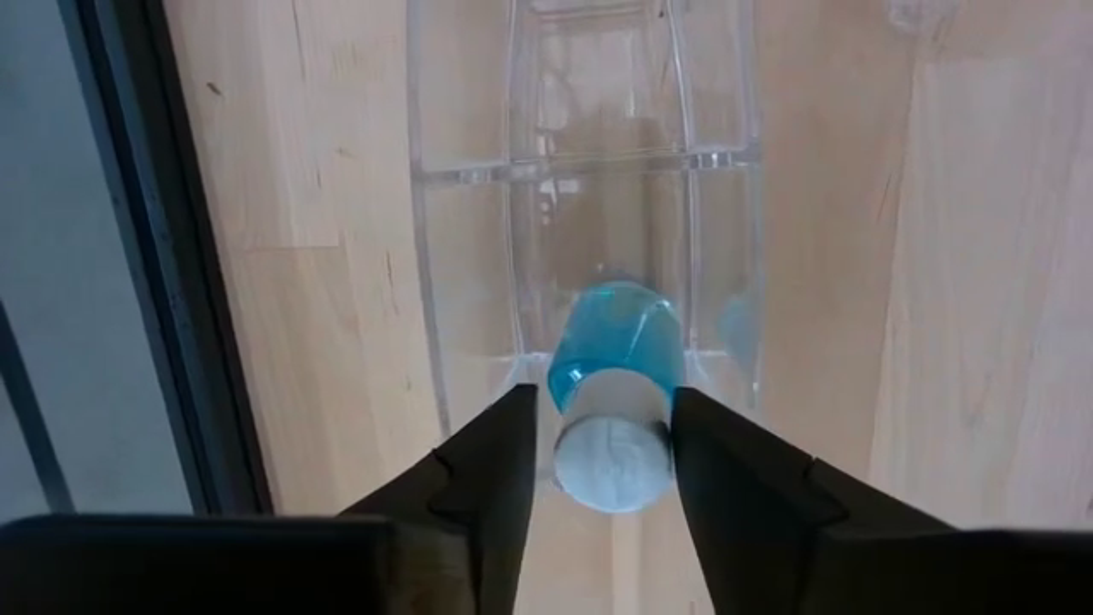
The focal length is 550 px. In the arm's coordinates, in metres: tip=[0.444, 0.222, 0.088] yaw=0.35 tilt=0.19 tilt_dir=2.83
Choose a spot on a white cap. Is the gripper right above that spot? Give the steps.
White cap: at (612, 451)
Where the gripper would land: (602, 409)
Gap right in the image ≈ 0.002 m
Gap up in the image ≈ -0.002 m
Image right, in the arm's axes = (cos(yaw), sin(yaw)) = (cos(0.35), sin(0.35)) = (0.939, 0.343)
Image up, in the arm's axes = (-sin(yaw), cos(yaw)) = (-0.343, 0.939)
Move = gap right · image right + gap up · image up = 0.002 · (0.939, 0.343) + (-0.002) · (-0.343, 0.939) = (0.003, -0.001) m
New position = tip + move = (0.444, 0.222) + (0.003, -0.001) = (0.447, 0.221) m
Length of the move = √(0.003² + (-0.001)²) = 0.003 m
Lined up (within 0.02 m)? 0.003 < 0.02, so yes
